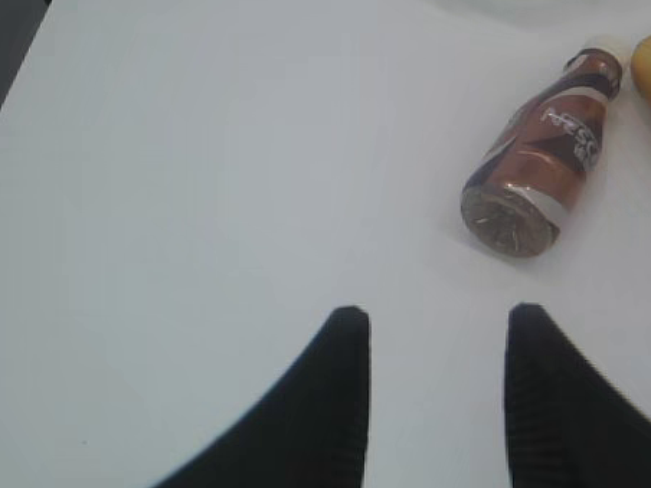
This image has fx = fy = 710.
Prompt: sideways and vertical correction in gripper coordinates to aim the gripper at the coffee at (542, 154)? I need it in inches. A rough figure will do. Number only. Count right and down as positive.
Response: 2, 2

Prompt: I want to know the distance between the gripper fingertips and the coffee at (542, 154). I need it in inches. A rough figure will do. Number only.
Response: 11

